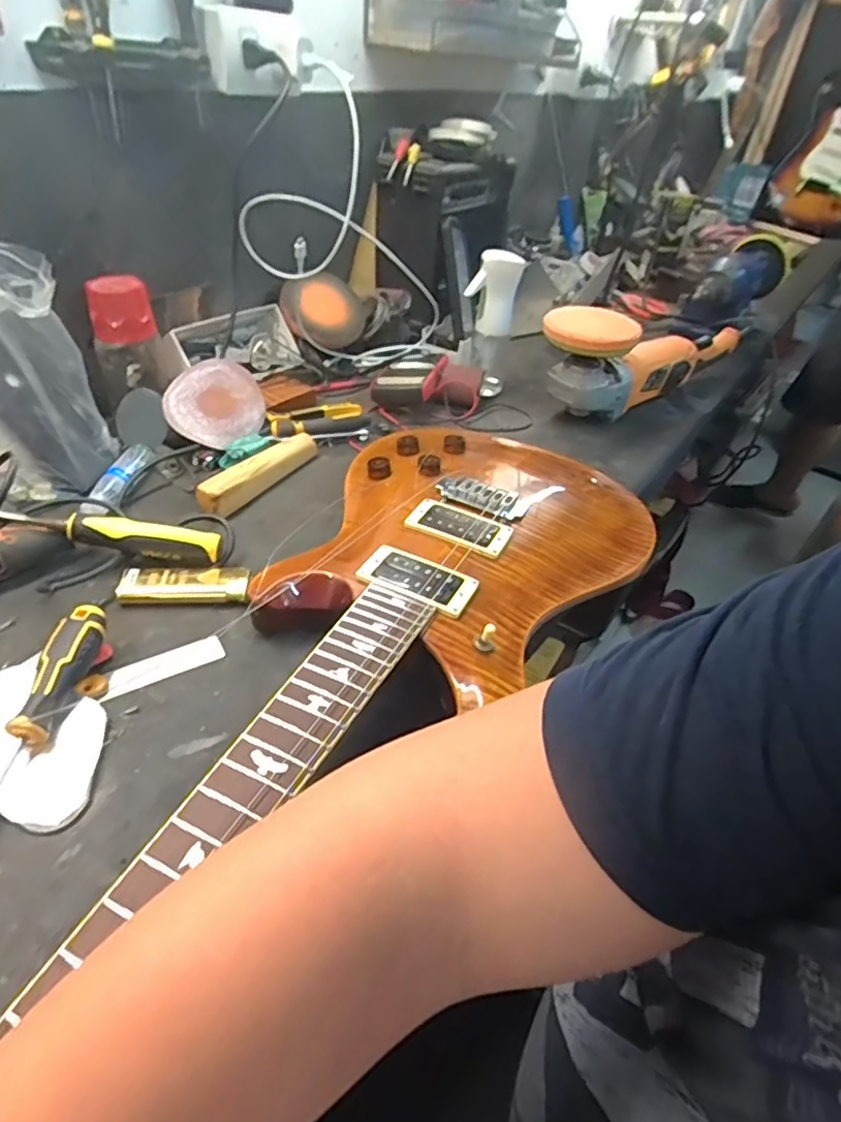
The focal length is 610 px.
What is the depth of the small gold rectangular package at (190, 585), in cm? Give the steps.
Endpoints: (115, 588), (248, 584)
Actual size ≈ 11.9 cm
Size in the image = √((248 - 115)² + (588 - 584)²) = 133 px
Distance = focal length · actual size / size in the image = 610 · 11.9 / 133 = 54.6 cm
